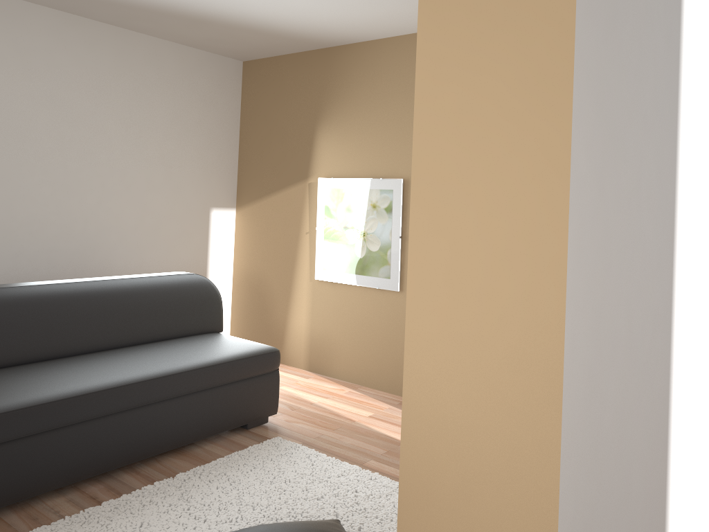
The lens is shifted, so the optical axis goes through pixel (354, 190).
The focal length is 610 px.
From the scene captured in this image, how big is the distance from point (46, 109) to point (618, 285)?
163 inches

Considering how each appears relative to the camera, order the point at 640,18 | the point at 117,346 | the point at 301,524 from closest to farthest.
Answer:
the point at 640,18 < the point at 301,524 < the point at 117,346

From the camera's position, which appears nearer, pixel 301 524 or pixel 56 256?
pixel 301 524

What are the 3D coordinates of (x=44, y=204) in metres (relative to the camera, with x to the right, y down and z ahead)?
(-2.14, 0.09, 4.21)

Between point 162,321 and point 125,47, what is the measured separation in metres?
2.18

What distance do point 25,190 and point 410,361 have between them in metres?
3.91

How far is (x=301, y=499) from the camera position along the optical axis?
272cm

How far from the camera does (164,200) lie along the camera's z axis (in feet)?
16.3

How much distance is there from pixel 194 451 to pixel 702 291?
2656 mm

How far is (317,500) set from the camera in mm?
2747

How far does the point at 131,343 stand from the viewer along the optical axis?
3.55 m

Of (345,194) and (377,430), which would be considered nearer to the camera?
(377,430)

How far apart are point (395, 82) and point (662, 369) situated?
3.46 metres

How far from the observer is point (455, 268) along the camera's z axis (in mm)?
915

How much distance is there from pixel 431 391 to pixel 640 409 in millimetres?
486

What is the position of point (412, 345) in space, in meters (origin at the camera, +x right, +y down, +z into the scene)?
(0.09, 0.24, 0.96)

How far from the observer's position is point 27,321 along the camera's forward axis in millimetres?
3168

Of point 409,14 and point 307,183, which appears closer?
point 409,14

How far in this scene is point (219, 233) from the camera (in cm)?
541

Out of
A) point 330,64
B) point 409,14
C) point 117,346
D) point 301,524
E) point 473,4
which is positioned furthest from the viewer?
point 330,64

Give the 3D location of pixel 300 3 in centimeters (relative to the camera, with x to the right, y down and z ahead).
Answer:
(-35, -119, 389)

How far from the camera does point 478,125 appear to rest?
90 centimetres

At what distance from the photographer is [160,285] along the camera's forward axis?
388 centimetres
